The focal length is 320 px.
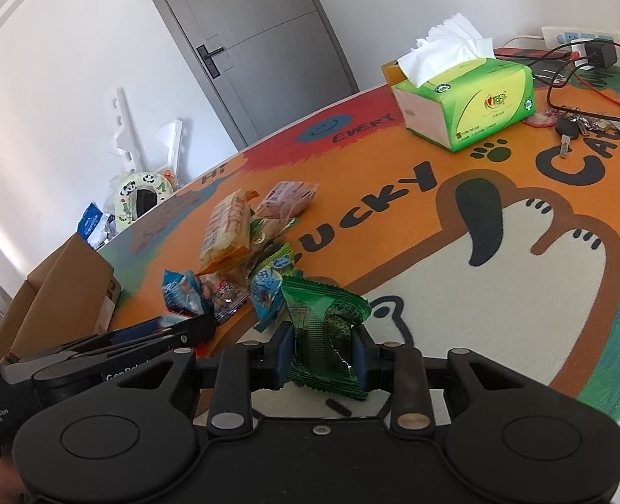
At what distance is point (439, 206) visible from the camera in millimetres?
223

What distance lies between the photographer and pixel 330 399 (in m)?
0.144

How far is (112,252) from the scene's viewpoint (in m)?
0.519

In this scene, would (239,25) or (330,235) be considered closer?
(330,235)

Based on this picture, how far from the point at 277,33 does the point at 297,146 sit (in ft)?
5.178

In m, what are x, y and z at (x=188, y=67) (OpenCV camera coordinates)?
(-0.716, -1.070, 1.529)

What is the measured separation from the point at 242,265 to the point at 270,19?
1.861 m

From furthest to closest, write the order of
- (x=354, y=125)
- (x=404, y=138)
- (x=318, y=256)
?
(x=354, y=125), (x=404, y=138), (x=318, y=256)

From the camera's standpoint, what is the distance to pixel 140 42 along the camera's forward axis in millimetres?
1356

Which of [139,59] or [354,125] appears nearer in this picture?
[354,125]

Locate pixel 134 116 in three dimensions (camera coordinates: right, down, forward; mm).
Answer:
(-1070, -818, 1586)

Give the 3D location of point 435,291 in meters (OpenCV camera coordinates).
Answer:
(0.073, 0.023, 0.172)

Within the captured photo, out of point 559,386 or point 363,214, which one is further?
point 363,214

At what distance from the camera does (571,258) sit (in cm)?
13.9

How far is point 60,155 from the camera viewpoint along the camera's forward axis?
1.535m

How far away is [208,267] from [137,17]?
196.3cm

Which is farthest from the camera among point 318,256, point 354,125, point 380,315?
point 354,125

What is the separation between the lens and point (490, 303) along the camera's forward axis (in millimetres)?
149

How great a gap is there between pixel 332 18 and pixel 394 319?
1.917m

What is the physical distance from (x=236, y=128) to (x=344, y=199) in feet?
5.720

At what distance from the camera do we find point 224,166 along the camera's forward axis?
0.551 m

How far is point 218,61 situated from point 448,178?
5.919 ft

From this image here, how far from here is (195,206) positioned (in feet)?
1.505
